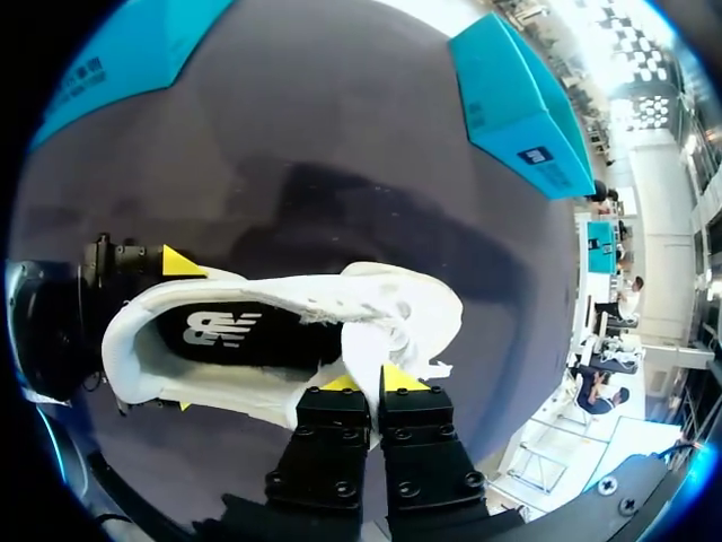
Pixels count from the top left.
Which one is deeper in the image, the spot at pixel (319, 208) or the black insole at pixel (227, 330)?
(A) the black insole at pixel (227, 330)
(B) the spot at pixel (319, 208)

(B) the spot at pixel (319, 208)

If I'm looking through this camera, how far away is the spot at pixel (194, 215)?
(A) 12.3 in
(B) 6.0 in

(B) 6.0 in

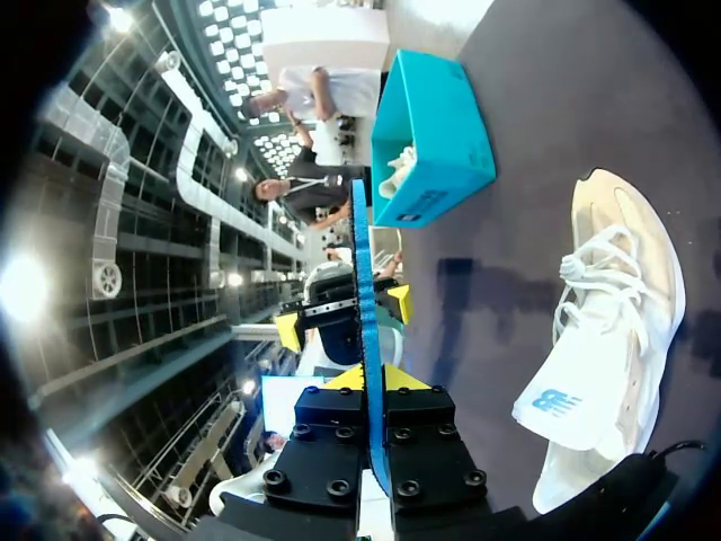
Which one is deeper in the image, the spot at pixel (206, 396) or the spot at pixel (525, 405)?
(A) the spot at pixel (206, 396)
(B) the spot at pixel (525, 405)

(A) the spot at pixel (206, 396)

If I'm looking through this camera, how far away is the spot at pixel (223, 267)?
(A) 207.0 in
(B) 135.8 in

(A) 207.0 in

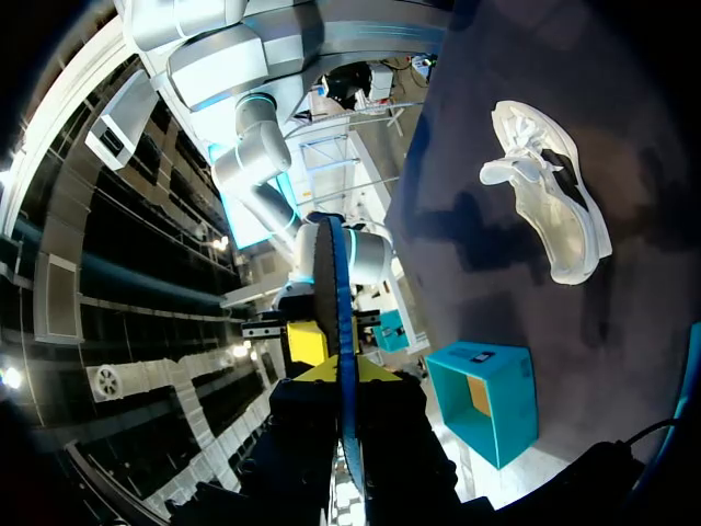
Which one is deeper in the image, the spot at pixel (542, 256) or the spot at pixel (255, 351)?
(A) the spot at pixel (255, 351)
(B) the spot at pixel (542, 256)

(A) the spot at pixel (255, 351)

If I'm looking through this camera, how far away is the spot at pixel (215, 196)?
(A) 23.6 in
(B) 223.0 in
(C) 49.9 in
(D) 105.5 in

(B) 223.0 in

